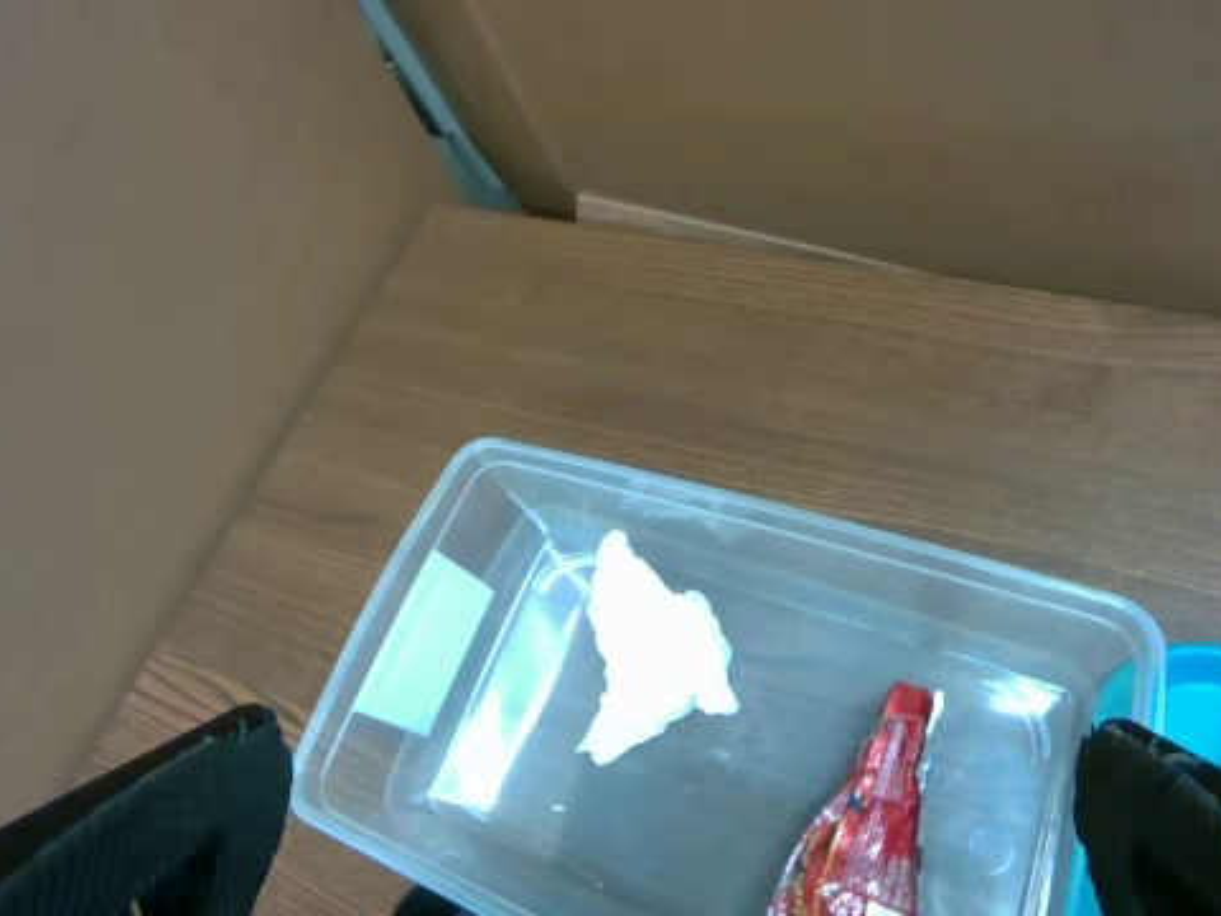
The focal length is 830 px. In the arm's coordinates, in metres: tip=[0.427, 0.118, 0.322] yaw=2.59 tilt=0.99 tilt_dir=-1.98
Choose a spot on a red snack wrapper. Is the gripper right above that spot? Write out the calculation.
Red snack wrapper: pixel (850, 876)
Spot straight below the gripper: (828, 881)
Gap right in the image: about 0.009 m
Gap up in the image: about 0.002 m
Image right, in the arm's axes = (cos(yaw), sin(yaw)) = (cos(2.59), sin(2.59)) = (-0.852, 0.524)
Image up, in the arm's axes = (-sin(yaw), cos(yaw)) = (-0.524, -0.852)
Move = gap right * image right + gap up * image up = 0.009 * (-0.852, 0.524) + 0.002 * (-0.524, -0.852) = (-0.009, 0.003) m
Target = tip + move = (0.427, 0.118) + (-0.009, 0.003) = (0.418, 0.121) m
Distance to move = sqrt((-0.009)^2 + 0.003^2) = 0.009 m
Lined up (within 0.02 m)? 0.009 < 0.02, so yes
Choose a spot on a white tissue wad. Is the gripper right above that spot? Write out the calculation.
White tissue wad: pixel (660, 637)
Spot straight below the gripper: (828, 881)
Gap right in the image: about -0.071 m
Gap up in the image: about 0.103 m
Image right, in the arm's axes = (cos(yaw), sin(yaw)) = (cos(2.59), sin(2.59)) = (-0.852, 0.524)
Image up, in the arm's axes = (-sin(yaw), cos(yaw)) = (-0.524, -0.852)
Move = gap right * image right + gap up * image up = -0.071 * (-0.852, 0.524) + 0.103 * (-0.524, -0.852) = (0.007, -0.125) m
Target = tip + move = (0.427, 0.118) + (0.007, -0.125) = (0.434, -0.007) m
Distance to move = sqrt(0.007^2 + (-0.125)^2) = 0.125 m
Lined up (within 0.02 m)? 0.125 >= 0.02, so no
